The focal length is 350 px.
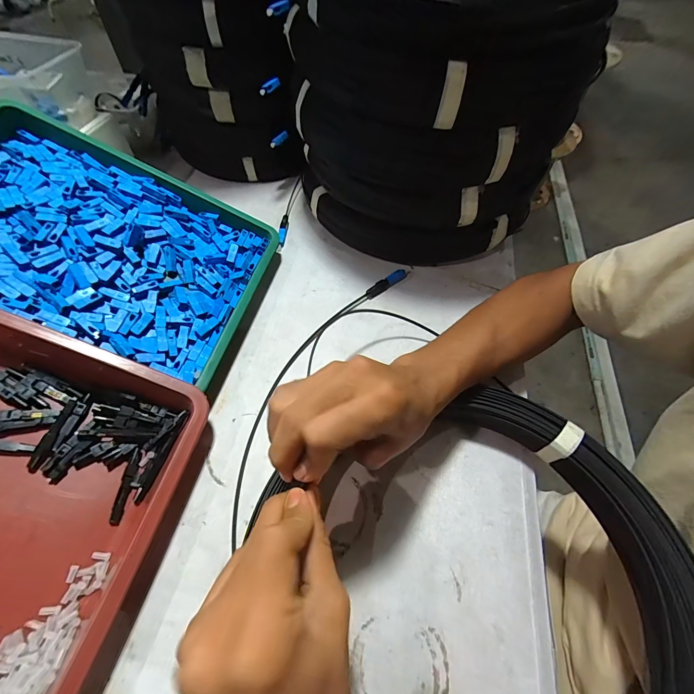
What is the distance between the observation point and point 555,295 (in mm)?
314

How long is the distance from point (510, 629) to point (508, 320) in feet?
0.752

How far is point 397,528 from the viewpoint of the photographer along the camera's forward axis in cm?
28.1

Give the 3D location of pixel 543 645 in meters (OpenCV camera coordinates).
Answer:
(0.134, 0.204, 0.237)

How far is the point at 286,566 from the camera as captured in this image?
157 mm

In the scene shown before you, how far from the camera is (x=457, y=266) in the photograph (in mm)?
442

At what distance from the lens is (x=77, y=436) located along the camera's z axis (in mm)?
285

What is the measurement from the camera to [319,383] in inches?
8.07

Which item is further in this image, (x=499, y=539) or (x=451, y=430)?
(x=451, y=430)

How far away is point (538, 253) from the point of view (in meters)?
1.472

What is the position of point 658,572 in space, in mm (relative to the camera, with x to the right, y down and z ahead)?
(211, 152, 235)

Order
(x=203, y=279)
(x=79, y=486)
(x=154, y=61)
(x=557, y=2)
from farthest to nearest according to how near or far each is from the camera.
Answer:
(x=154, y=61), (x=203, y=279), (x=79, y=486), (x=557, y=2)

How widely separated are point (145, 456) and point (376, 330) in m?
0.252

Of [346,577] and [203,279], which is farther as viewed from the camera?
[203,279]

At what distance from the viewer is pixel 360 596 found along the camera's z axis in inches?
10.09

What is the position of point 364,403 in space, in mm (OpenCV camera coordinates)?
(9, 30, 187)

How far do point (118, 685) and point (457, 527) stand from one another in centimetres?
25.6

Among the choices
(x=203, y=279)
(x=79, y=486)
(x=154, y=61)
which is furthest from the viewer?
(x=154, y=61)

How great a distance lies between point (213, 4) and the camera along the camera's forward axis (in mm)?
363

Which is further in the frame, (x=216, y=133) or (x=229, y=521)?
(x=216, y=133)

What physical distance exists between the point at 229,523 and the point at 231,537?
0.43 inches

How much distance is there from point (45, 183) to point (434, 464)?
1.570 ft

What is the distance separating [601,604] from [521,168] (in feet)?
1.364
